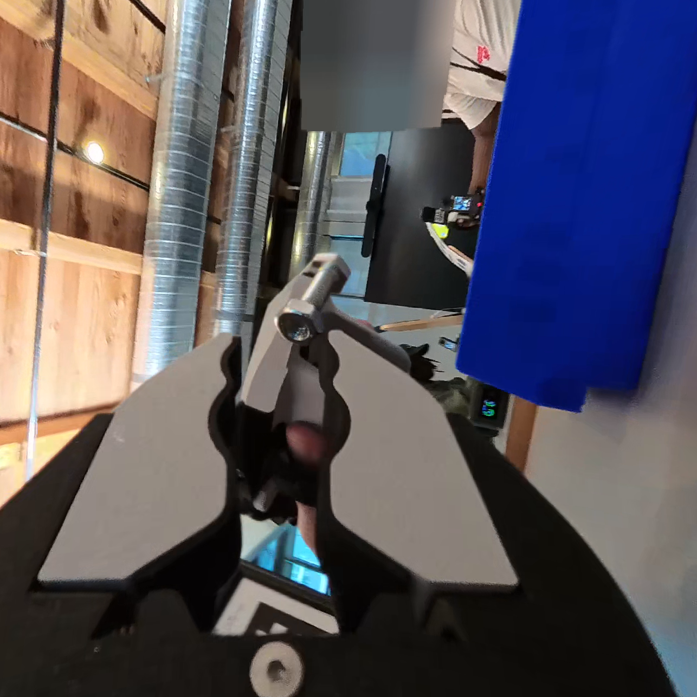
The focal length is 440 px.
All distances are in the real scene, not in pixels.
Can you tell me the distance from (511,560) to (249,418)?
0.123 metres

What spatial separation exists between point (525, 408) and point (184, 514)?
69.0cm

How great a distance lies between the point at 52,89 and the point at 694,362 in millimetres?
2916

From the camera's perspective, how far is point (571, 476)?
402 millimetres

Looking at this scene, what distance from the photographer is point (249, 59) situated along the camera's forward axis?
3.568m

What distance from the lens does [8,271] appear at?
95.04 inches

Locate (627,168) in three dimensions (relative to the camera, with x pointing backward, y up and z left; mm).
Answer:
(-293, 104, -159)

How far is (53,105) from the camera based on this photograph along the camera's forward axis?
2.172 metres

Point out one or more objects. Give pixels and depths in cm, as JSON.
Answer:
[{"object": "bolt", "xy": [311, 299], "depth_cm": 14.9}]

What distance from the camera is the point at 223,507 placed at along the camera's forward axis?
6.9 centimetres

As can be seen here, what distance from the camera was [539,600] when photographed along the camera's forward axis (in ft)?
0.207

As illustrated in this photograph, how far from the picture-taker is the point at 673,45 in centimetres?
29.2

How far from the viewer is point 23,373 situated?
256.2cm

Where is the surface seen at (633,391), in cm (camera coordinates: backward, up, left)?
(-29.9, -2.9, -17.0)
